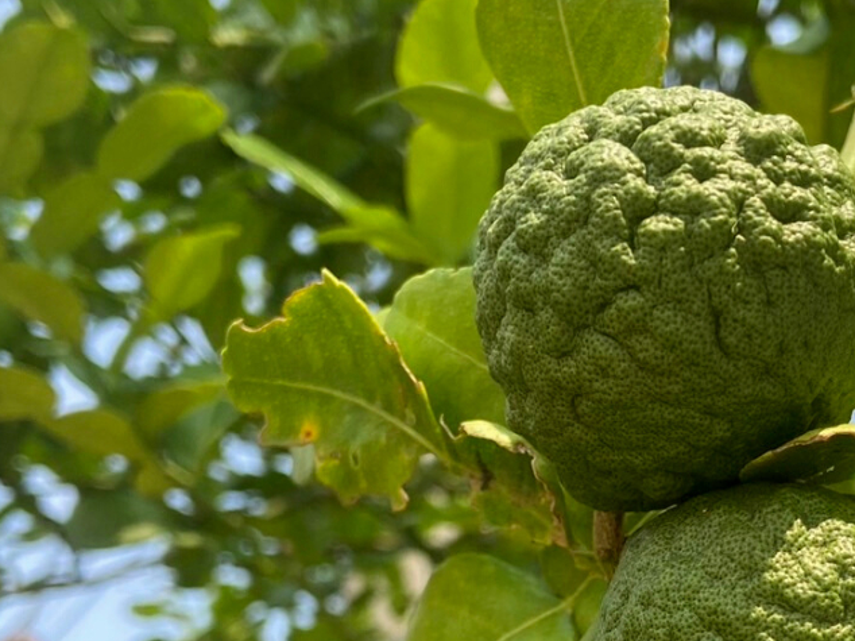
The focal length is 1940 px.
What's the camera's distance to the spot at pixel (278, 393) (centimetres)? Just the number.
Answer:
35.3
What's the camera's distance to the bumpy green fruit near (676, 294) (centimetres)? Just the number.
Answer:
29.3
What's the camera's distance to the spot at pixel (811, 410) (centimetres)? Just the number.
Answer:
30.6
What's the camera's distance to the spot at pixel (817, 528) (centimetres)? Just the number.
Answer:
29.4
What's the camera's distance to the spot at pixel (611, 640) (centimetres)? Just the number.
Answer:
30.0
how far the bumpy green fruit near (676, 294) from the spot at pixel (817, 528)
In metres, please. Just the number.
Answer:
0.041
